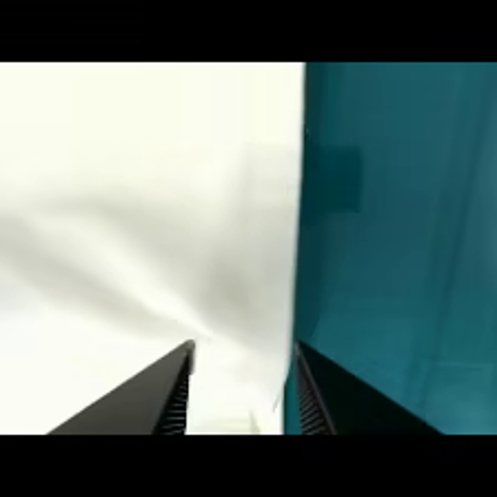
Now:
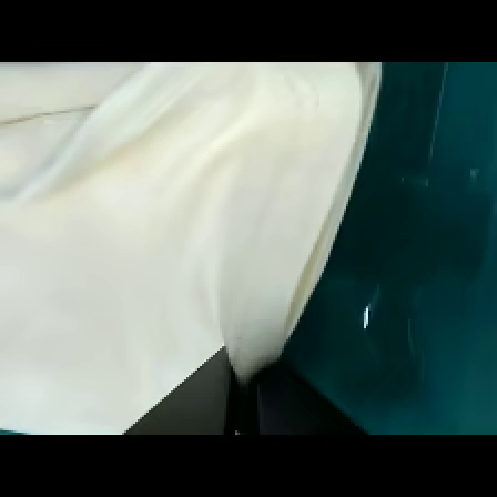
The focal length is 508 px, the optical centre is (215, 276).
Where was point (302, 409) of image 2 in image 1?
on the gripper
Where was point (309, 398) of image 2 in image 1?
on the gripper
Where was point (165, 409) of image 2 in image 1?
on the gripper
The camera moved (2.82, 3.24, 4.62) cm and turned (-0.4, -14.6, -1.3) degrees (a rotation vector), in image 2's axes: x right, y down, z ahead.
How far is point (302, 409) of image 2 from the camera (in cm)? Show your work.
Same point in image 1: it moves with the camera, so can't triangulate
Depth ≈ 11.6 cm
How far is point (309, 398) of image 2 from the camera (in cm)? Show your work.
Same point in image 1: it moves with the camera, so can't triangulate
Depth ≈ 12.3 cm
